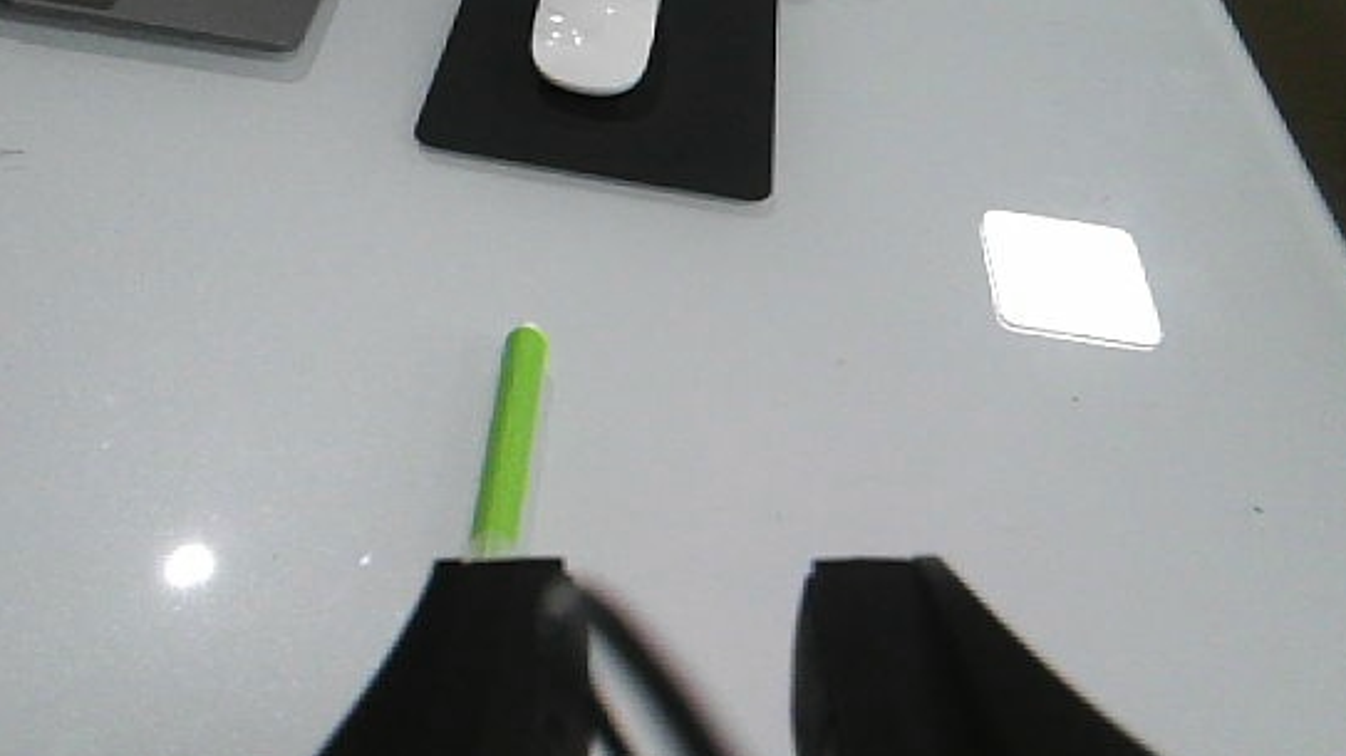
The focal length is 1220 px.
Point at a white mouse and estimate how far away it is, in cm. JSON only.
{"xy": [596, 23], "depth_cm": 59.5}
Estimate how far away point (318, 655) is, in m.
0.38
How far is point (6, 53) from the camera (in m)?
0.55
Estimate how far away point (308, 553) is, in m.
0.40
